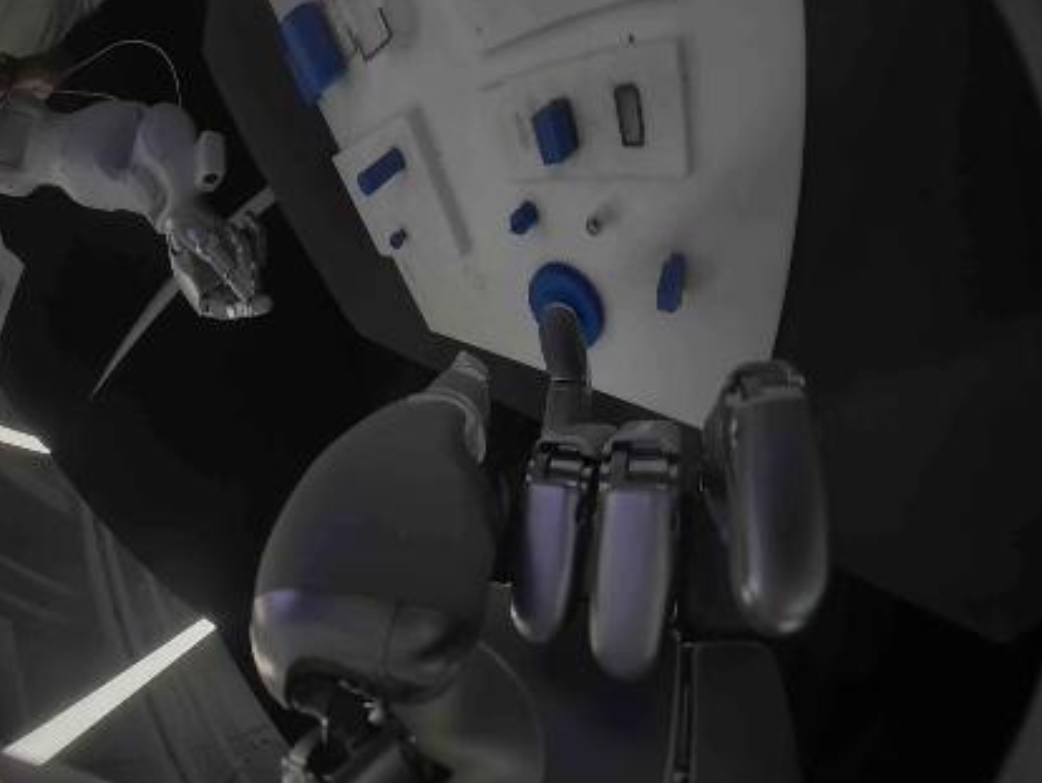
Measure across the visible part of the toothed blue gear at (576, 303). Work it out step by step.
True size ≈ 5.6 cm
Edge pixels: (530, 282), (603, 316)
Size in the image = sqrt((603 - 530)^2 + (316 - 282)^2) = 81 px
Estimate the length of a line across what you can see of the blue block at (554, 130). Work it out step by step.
True size ≈ 2.4 cm
Edge pixels: (548, 104), (563, 162)
Size in the image = sqrt((563 - 548)^2 + (162 - 104)^2) = 60 px
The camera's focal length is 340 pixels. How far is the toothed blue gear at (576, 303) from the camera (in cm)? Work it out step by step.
Depth = focal length * true size / size in the image = 340 * 5.6 / 81 = 23.5 cm
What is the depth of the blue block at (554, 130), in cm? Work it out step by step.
Depth = focal length * true size / size in the image = 340 * 2.4 / 60 = 13.6 cm
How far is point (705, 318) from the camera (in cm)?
17.5
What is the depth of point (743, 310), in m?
0.155
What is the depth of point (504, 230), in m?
0.242
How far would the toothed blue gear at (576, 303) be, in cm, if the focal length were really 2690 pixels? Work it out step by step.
Depth = focal length * true size / size in the image = 2690 * 5.6 / 81 = 186.0 cm
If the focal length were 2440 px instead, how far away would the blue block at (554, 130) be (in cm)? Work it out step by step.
Depth = focal length * true size / size in the image = 2440 * 2.4 / 60 = 97.6 cm
